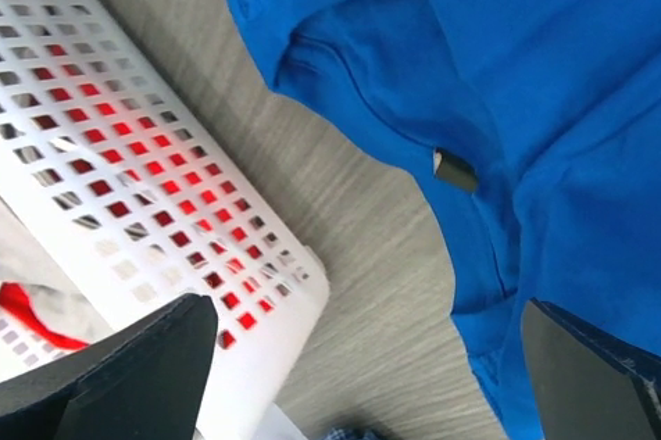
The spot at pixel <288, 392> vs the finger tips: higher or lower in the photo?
lower
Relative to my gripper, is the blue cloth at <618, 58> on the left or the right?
right
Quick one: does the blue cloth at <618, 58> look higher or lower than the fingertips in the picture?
higher
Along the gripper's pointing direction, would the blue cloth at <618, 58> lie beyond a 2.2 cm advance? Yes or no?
yes
